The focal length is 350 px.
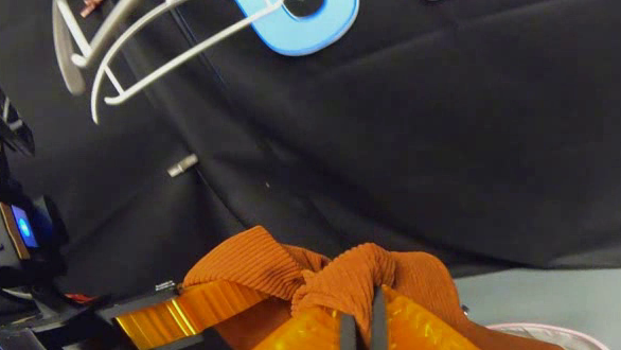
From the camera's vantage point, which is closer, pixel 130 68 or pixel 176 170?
pixel 130 68

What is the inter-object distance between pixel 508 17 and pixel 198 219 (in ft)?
4.06

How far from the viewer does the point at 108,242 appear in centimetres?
99.9

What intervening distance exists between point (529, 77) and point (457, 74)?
137 millimetres

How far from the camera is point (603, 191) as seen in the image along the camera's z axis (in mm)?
549

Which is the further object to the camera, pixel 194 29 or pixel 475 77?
pixel 194 29

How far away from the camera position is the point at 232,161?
3.371 ft

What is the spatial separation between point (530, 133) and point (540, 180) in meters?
0.14

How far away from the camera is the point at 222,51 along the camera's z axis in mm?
799

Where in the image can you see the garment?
[336,279]

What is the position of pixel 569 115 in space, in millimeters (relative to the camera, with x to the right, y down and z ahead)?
(482, -113, 489)

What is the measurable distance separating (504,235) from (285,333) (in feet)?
2.70

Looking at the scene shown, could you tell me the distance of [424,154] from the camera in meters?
0.70

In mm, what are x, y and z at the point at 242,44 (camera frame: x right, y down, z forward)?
(-176, -353, 757)

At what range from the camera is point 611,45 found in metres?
0.36

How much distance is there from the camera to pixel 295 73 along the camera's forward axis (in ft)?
2.39

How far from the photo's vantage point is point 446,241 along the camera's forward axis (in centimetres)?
85.8

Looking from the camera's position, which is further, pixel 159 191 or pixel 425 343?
pixel 159 191
